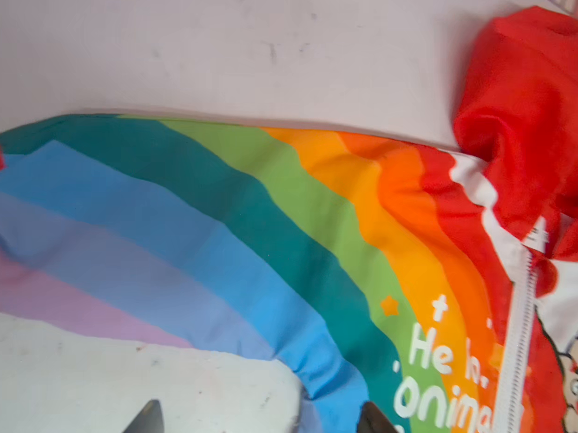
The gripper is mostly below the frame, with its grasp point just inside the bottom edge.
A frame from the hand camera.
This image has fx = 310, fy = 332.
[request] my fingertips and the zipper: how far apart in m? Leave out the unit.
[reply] 0.282
